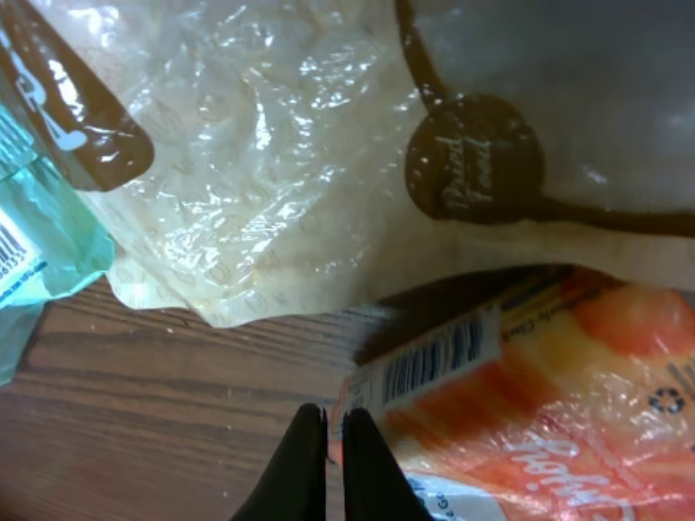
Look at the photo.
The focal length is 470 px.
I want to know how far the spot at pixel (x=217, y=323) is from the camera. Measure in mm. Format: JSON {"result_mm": 113}
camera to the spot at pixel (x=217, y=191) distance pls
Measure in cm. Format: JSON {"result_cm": 9}
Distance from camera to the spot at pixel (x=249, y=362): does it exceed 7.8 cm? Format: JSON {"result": true}
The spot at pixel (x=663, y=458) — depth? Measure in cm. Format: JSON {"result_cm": 8}
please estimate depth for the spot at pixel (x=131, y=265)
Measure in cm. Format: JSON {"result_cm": 13}
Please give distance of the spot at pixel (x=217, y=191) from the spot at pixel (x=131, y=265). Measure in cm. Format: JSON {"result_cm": 5}
